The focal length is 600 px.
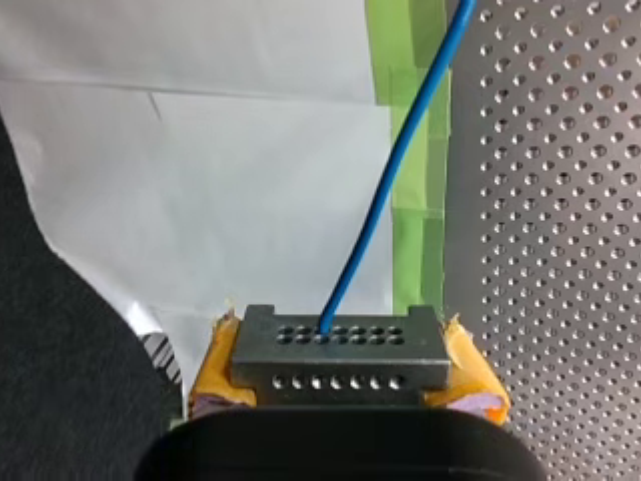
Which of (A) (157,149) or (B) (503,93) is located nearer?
(B) (503,93)

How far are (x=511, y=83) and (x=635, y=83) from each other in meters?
0.071

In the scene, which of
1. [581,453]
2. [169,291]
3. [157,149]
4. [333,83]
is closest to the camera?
[333,83]

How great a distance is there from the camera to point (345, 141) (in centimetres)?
44.3

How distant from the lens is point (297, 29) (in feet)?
1.330

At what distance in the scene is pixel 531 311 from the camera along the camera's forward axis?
482 mm

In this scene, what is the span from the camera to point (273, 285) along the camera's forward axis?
565mm

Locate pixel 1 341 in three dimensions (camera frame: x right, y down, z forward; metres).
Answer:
(-0.286, 0.091, 0.545)

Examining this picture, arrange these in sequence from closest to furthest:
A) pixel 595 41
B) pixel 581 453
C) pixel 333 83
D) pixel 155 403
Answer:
pixel 595 41 < pixel 333 83 < pixel 581 453 < pixel 155 403

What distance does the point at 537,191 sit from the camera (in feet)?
1.375

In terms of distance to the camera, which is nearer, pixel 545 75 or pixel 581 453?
pixel 545 75

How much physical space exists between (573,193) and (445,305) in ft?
0.465

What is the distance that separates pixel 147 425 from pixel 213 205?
313 mm

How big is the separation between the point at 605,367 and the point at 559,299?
80 millimetres

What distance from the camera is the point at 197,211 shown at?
53.6 centimetres

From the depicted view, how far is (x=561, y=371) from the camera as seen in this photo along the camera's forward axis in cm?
50.5

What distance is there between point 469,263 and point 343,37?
19.5cm

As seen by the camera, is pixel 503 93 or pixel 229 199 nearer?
pixel 503 93

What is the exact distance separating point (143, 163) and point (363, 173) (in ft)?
0.640

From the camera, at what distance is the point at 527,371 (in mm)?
515

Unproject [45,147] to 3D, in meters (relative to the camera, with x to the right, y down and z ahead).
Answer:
(-0.244, -0.082, 0.544)

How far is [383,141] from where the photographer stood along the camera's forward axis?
1.420ft

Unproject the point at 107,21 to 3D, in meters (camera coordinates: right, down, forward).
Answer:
(-0.156, -0.160, 0.451)
